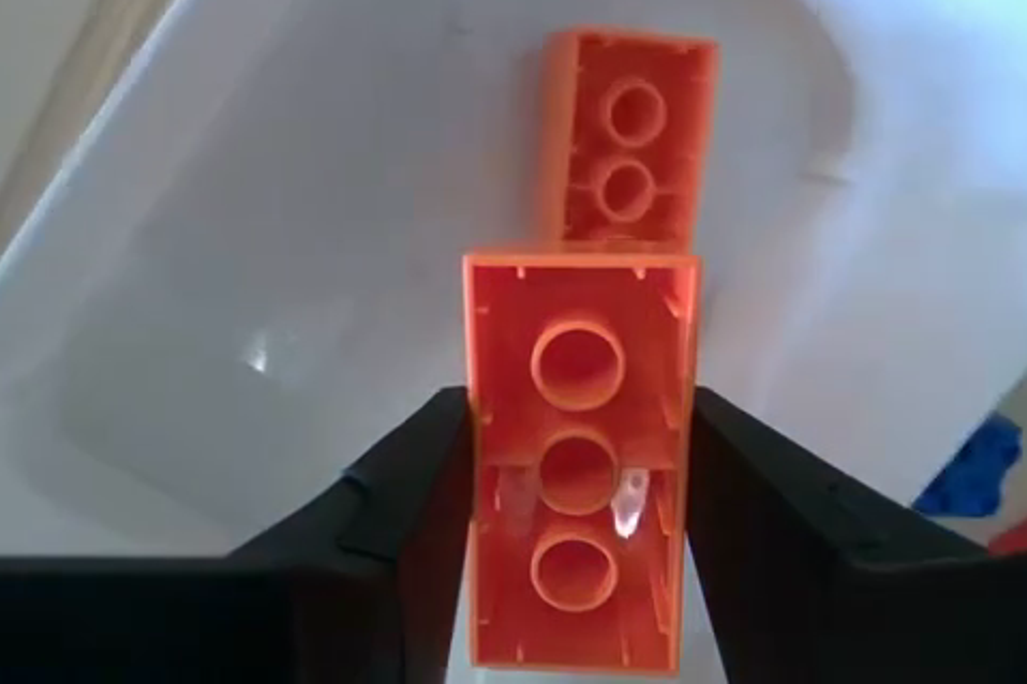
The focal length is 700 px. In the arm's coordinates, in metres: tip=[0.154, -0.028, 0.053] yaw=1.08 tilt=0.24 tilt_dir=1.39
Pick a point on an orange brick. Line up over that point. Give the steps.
Orange brick: at (577, 449)
Going straight down, the gripper lands at: (577, 426)
Gap right in the picture ≈ -0.003 m
Gap up in the picture ≈ 0.001 m
Picture right, in the arm's axes = (cos(yaw), sin(yaw)) = (cos(1.08), sin(1.08)) = (0.471, 0.882)
Picture up, in the arm's axes = (-sin(yaw), cos(yaw)) = (-0.882, 0.471)
Move = gap right · picture right + gap up · picture up = -0.003 · (0.471, 0.882) + 0.001 · (-0.882, 0.471) = (-0.002, -0.002) m
New position = tip + move = (0.154, -0.028) + (-0.002, -0.002) = (0.152, -0.030) m
Length of the move = √((-0.002)² + (-0.002)²) = 0.003 m
Lined up before moving (within 0.02 m)? 0.003 < 0.02, so yes
